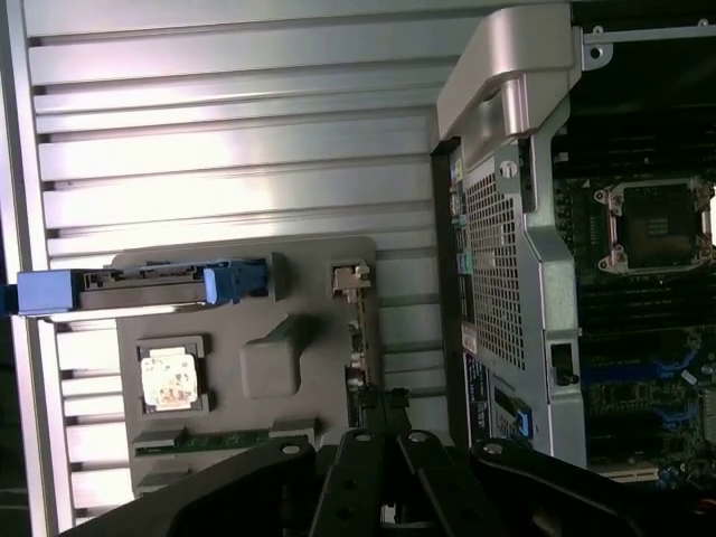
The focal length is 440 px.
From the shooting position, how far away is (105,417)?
374 mm

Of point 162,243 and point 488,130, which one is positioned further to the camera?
point 162,243

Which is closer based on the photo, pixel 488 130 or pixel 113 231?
pixel 488 130

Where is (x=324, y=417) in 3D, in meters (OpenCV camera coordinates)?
(-0.027, 0.120, 0.368)

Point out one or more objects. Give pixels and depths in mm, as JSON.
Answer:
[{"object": "tray", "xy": [263, 363], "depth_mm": 226}, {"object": "gpu", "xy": [358, 337], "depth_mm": 299}]

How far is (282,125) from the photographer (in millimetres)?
367

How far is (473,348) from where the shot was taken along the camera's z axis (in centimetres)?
32.7

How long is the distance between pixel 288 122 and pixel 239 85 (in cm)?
5.0

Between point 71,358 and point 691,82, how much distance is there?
1.700 feet

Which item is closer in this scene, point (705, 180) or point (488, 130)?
point (488, 130)

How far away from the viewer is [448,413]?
36.2cm

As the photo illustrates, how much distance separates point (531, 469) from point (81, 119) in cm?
41.9

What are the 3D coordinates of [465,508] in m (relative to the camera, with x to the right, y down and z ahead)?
(0.019, 0.041, 0.076)

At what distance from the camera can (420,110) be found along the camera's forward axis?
36.6cm

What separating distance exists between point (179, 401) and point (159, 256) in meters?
0.119

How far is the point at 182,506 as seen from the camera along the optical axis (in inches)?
3.08

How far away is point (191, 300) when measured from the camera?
0.215 metres

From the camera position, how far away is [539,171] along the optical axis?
0.715ft
